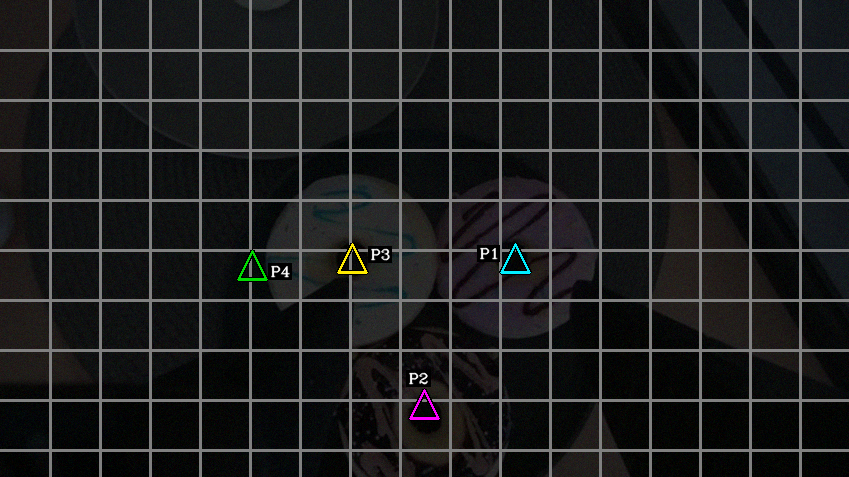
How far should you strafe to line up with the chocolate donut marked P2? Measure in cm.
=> Left 1 cm.
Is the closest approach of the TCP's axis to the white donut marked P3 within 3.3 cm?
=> No.
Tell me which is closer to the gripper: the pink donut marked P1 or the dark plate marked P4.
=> The pink donut.
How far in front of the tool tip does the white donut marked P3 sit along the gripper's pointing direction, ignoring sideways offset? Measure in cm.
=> 10 cm.
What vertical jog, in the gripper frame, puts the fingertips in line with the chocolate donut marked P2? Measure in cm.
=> Down 9 cm.
